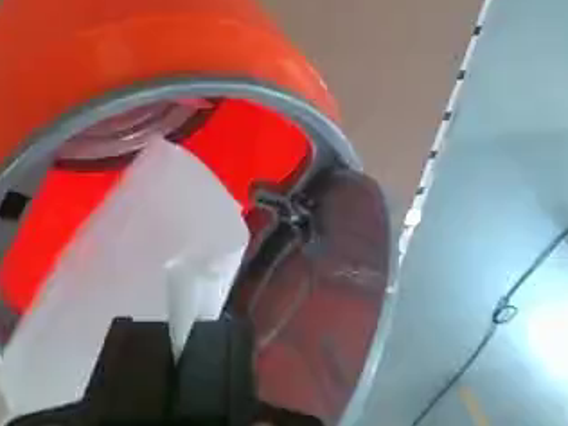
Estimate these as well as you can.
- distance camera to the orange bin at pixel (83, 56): 23.8 centimeters
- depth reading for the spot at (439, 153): 61.1 centimeters
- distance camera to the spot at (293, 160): 30.5 centimeters
